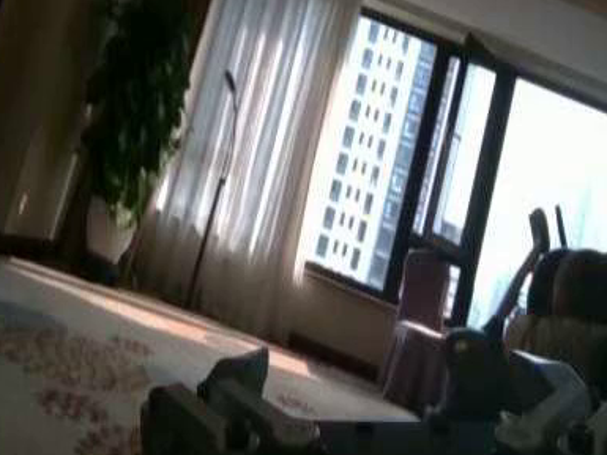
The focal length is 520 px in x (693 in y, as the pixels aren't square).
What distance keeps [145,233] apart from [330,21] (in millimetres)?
1933

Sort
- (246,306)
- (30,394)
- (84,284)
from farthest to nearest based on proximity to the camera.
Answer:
1. (246,306)
2. (84,284)
3. (30,394)

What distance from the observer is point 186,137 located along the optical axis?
13.670 feet

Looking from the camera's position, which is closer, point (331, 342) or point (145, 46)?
point (145, 46)

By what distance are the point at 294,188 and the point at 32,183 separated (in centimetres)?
173.1

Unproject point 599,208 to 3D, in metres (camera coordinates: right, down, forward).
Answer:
(2.442, -0.114, 3.956)

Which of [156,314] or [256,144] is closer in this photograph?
[156,314]

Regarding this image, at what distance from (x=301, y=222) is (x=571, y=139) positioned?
2.330 meters

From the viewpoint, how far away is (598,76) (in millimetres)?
3704

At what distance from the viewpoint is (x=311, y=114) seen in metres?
4.073

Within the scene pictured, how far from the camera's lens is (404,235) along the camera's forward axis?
4.166 metres

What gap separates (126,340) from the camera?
2.430 m

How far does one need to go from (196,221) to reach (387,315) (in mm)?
1589

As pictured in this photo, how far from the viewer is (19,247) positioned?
342.1 cm

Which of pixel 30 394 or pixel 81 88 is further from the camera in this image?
pixel 81 88

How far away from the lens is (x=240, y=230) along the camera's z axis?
13.327 ft

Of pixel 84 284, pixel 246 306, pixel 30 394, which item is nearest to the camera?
pixel 30 394

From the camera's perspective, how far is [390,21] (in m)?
4.256

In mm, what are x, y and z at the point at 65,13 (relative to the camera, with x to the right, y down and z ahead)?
(-1448, -993, 3275)

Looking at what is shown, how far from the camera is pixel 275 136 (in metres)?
4.102

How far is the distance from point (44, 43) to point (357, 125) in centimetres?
225.6

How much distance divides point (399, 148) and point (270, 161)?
1.077 metres

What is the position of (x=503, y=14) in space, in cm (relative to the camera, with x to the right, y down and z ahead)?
(143.5, -114.8, 348.0)
